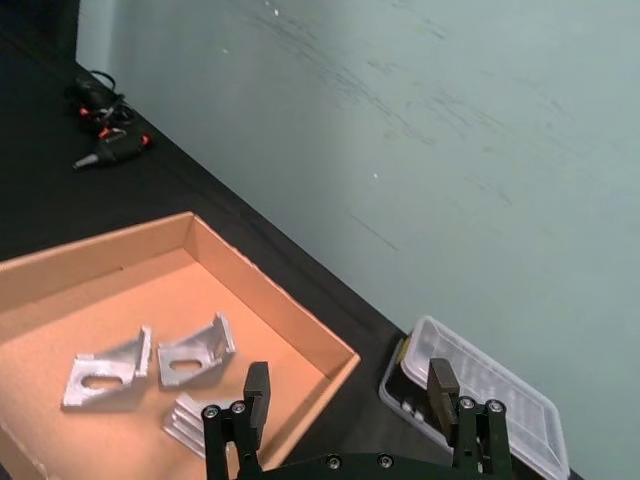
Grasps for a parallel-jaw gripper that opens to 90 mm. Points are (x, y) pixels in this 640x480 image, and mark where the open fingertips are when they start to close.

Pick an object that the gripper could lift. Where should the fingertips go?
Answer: [[56, 385], [167, 359]]

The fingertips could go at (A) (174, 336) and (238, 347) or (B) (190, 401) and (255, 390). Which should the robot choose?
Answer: A

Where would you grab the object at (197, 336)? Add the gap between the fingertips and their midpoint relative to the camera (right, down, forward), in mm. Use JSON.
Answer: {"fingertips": [[202, 309], [214, 403]], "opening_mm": 82, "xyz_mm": [-82, 82, 290]}

